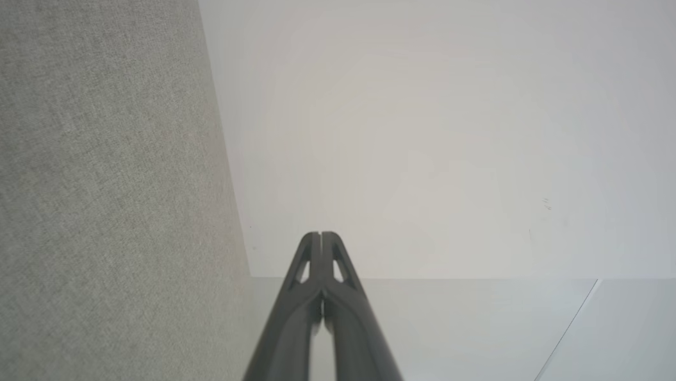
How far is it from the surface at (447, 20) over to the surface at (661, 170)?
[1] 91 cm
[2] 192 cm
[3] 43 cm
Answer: [3]
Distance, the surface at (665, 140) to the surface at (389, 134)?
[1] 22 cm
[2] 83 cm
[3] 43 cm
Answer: [3]
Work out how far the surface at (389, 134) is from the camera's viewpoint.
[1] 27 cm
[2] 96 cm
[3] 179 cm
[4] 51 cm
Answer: [4]
